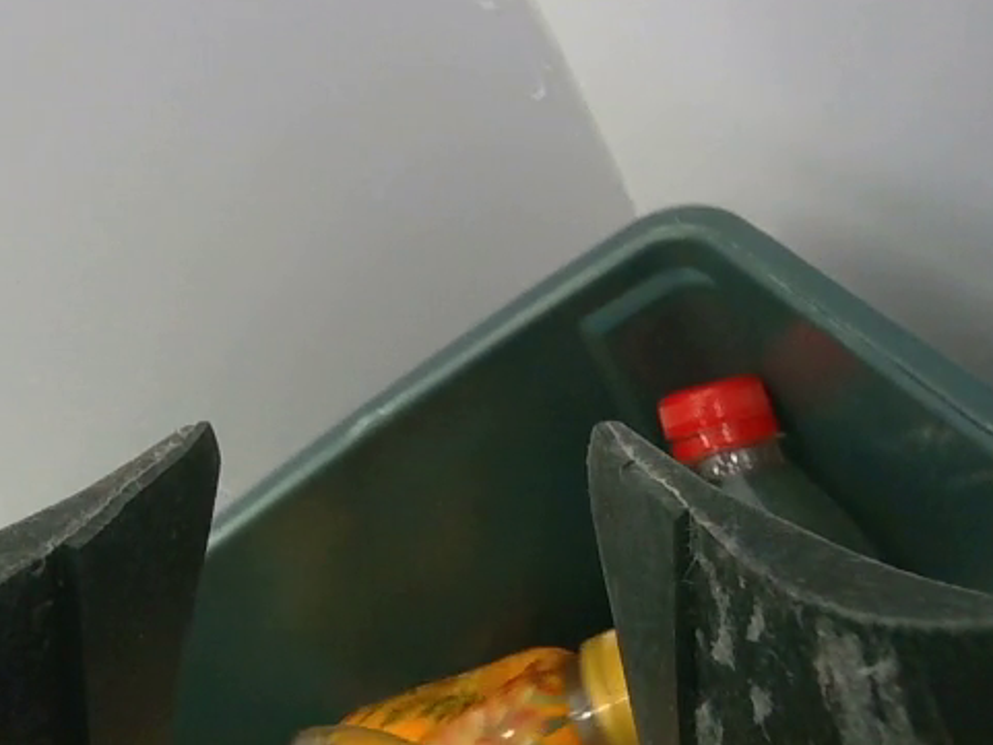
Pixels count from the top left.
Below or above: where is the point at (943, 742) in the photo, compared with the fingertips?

Below.

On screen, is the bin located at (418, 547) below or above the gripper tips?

Below.

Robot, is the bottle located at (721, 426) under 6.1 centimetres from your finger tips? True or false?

False.

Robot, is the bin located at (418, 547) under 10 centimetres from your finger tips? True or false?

False.

